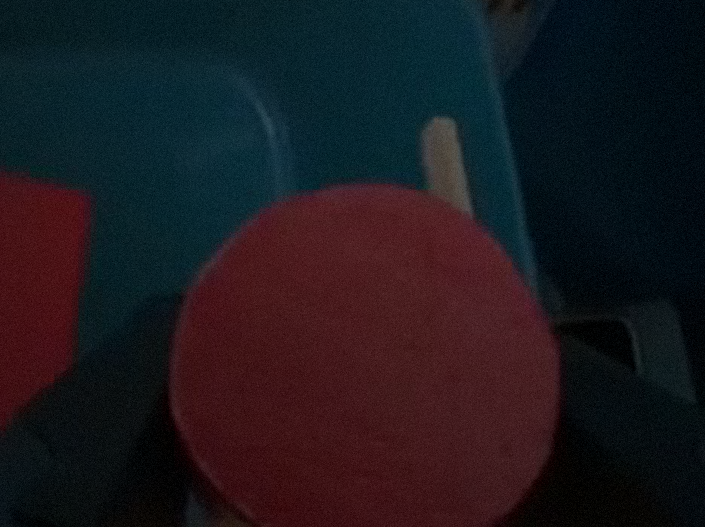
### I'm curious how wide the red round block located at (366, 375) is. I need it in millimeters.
29 mm.

